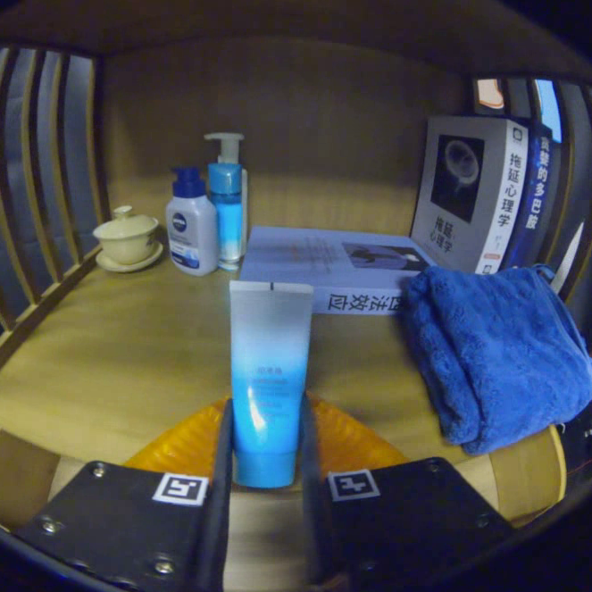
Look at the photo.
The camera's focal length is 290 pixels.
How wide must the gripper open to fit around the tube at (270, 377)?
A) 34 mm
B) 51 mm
A) 34 mm
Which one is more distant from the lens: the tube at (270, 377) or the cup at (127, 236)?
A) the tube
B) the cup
B) the cup
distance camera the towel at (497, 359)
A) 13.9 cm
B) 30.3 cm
A) 13.9 cm
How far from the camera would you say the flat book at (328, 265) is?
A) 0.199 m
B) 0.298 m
B) 0.298 m
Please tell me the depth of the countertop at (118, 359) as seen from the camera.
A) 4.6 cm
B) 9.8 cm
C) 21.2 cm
C) 21.2 cm
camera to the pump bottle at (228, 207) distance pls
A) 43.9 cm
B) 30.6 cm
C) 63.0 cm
B) 30.6 cm
